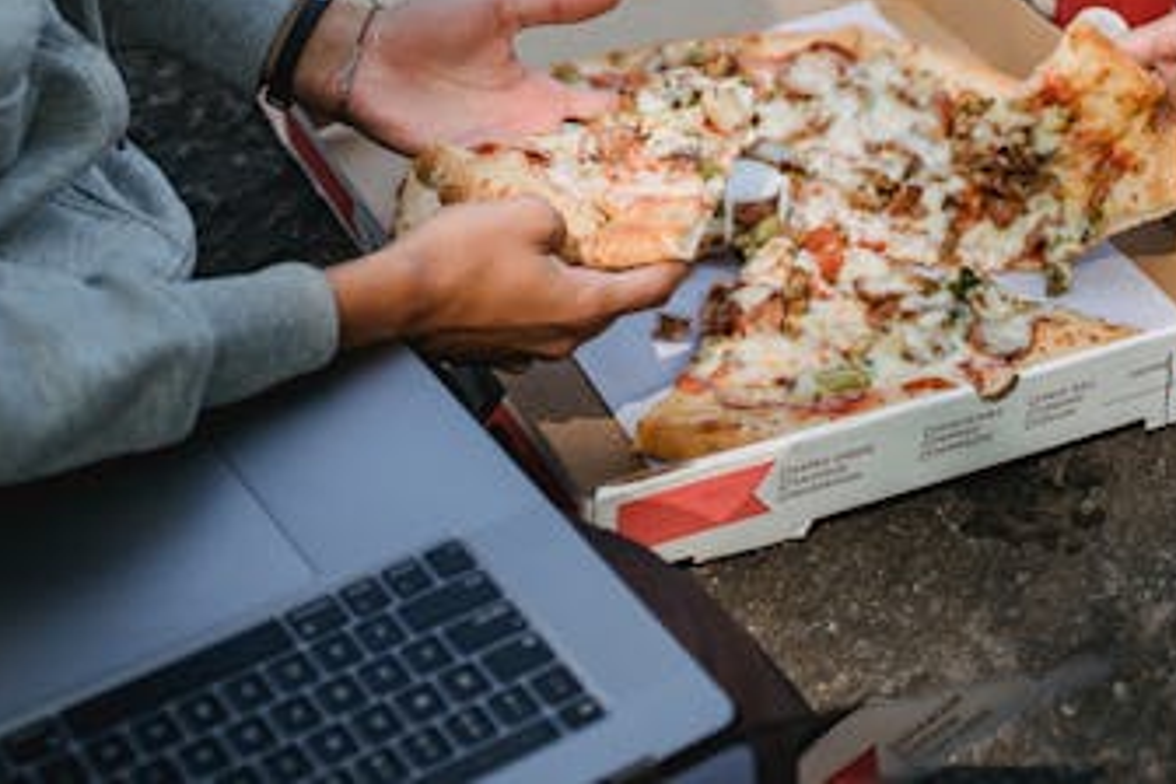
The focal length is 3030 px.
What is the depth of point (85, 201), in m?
1.098
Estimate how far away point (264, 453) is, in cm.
106.5
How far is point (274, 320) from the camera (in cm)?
105.1
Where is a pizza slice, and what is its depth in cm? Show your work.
Location: (845, 344)
Edges: (645, 411), (1125, 327)
Span in pixels = sqrt((1125 - 645)^2 + (411 - 327)^2) = 487 px
Actual span ≈ 20.1 cm
Depth = focal length * actual span / span in pixels = 3030 * 20.1 / 487 = 125.1 cm
